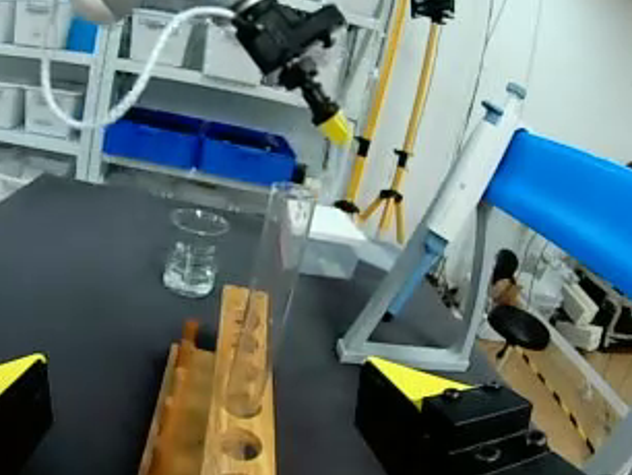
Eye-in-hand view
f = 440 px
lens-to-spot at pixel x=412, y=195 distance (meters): 2.7
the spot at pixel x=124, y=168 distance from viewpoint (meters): 2.0
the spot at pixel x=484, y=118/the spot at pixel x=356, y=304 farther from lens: spot at pixel x=356, y=304
